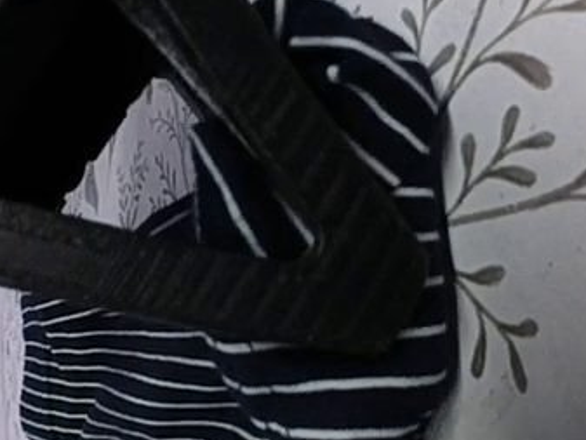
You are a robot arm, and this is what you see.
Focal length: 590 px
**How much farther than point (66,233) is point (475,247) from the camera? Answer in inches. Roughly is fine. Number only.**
1

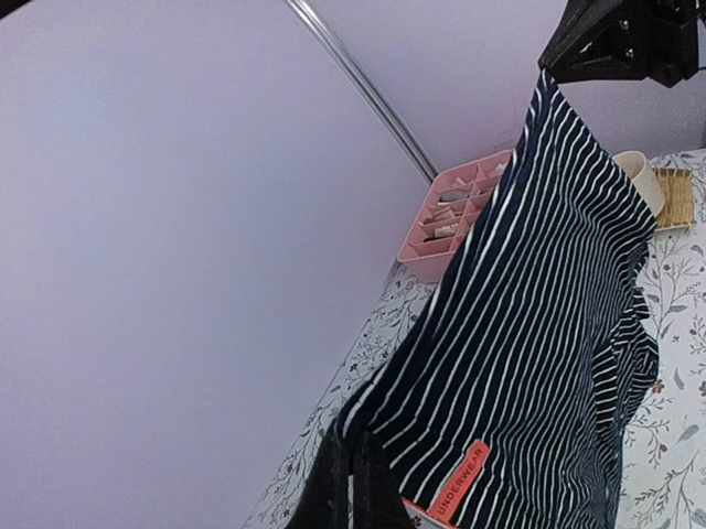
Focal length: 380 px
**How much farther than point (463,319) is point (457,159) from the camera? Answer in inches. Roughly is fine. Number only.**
32

